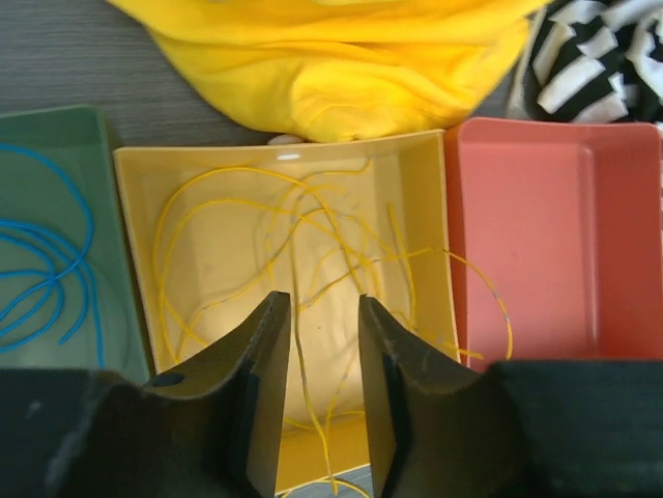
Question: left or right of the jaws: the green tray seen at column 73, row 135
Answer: Relative to the gripper, the green tray seen at column 73, row 135 is on the left.

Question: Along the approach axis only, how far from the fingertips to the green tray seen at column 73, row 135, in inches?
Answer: Ignoring sideways offset, the green tray seen at column 73, row 135 is ahead of the fingertips along the tool axis by 4.3 in.

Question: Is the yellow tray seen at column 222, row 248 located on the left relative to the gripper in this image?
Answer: Yes

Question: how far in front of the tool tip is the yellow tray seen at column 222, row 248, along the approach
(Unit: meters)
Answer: Along the gripper's pointing direction, the yellow tray seen at column 222, row 248 lies ahead of the fingertips by 0.093 m.

